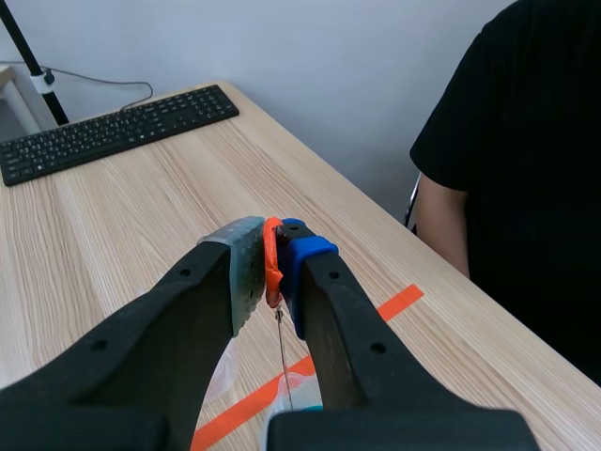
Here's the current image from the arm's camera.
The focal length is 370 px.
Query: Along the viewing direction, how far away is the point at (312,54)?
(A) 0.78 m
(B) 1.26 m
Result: (A)
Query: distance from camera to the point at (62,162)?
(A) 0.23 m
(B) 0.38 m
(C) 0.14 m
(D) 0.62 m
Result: (D)
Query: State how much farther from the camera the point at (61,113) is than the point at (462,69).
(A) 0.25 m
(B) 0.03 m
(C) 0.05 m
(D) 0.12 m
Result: (A)
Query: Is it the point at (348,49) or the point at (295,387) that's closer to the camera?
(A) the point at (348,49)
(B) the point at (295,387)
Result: (B)
